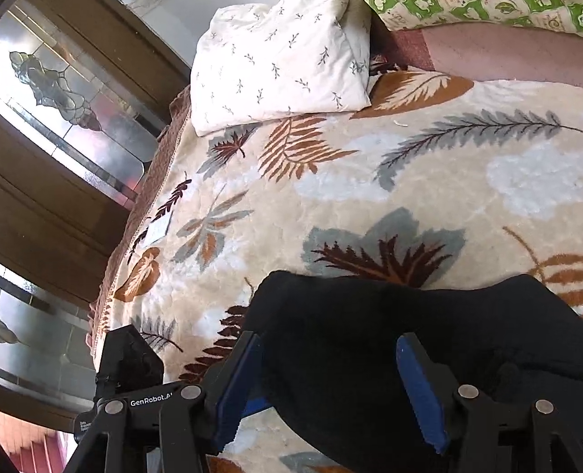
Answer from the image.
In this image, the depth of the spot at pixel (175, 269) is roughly 15.7 inches.
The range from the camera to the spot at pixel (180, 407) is 2.6 inches.
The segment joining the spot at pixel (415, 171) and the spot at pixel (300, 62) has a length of 8.9 inches.
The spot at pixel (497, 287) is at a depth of 6.1 inches.
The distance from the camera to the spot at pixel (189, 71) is 37.1 inches.
